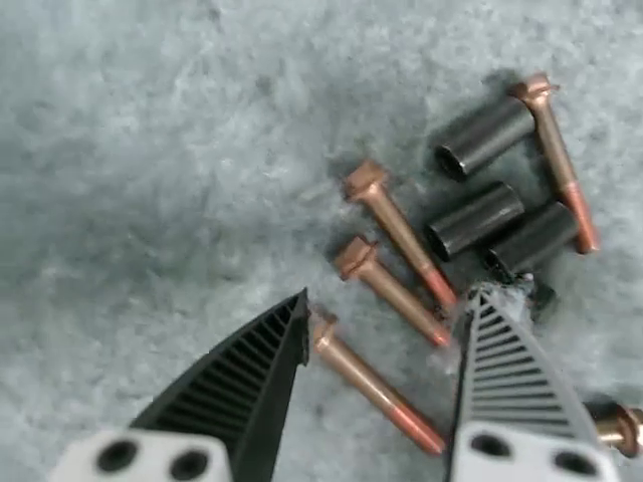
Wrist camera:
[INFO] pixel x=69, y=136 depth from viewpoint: 17.5 centimetres
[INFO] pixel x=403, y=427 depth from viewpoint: 17.3 centimetres
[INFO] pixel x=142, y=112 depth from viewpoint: 17.7 centimetres
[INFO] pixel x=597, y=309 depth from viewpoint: 18.3 centimetres
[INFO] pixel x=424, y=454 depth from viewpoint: 17.8 centimetres
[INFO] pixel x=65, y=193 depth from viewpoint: 17.4 centimetres
